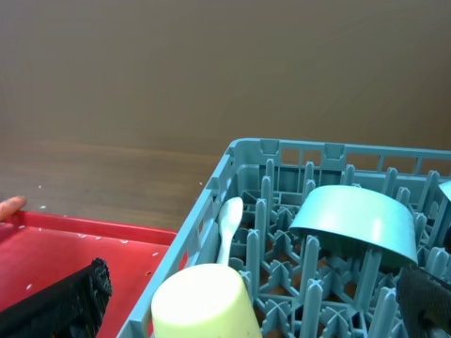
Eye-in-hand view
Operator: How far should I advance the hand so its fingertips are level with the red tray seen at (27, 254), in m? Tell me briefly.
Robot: About 0.214 m.
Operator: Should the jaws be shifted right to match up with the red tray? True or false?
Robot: false
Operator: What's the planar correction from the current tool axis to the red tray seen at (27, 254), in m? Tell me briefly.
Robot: Move the gripper 0.275 m left and 0.176 m down.
